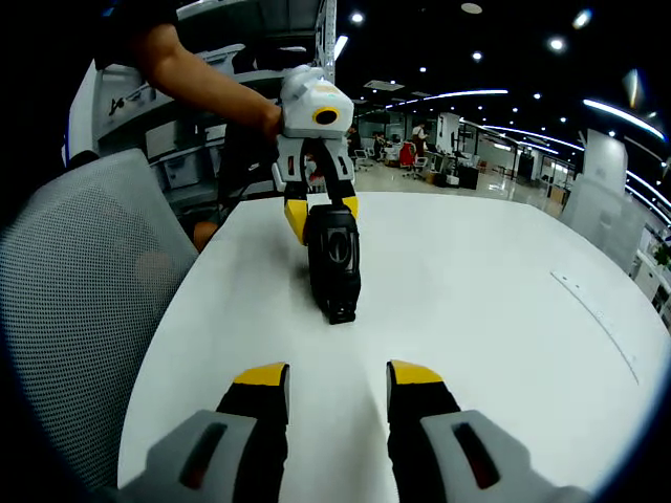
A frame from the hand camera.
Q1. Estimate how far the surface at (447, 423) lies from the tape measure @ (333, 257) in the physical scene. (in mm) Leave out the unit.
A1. 157

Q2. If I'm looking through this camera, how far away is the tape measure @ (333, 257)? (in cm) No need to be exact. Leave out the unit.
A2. 19

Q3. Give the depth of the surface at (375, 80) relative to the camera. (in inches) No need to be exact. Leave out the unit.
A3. 151

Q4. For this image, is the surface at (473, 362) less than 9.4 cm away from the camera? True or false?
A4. false

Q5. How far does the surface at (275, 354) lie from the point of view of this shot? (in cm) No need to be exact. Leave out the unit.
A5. 16

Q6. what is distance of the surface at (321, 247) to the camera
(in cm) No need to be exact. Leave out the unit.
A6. 19

